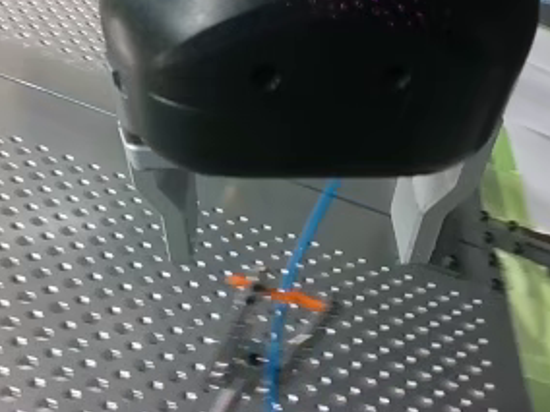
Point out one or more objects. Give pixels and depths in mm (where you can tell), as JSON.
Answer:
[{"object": "thin blue cable", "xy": [310, 227]}, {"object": "small orange-tabbed fork clip", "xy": [277, 298], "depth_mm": 400}]

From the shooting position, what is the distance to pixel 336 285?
0.435 meters

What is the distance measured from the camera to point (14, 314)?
0.333m

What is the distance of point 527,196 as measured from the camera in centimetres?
62.0

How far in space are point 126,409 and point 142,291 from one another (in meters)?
0.081

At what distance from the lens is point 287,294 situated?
400 millimetres

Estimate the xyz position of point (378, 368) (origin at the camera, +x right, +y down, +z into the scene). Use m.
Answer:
(0.069, 0.109, 0.393)

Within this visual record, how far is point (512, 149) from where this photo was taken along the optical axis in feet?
2.248

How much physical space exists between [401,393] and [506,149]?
1.283ft

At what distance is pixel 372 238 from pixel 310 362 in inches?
5.71

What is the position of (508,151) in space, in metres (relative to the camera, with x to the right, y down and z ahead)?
(0.263, -0.061, 0.678)

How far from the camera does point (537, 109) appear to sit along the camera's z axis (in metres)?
0.809

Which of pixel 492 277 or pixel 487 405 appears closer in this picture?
pixel 487 405

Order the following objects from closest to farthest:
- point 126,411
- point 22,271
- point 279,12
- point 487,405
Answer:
point 279,12
point 126,411
point 22,271
point 487,405

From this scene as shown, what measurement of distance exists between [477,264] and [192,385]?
0.286m

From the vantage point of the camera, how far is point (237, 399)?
0.342m

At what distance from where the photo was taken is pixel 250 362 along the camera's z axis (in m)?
0.364

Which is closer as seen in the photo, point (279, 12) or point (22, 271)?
point (279, 12)
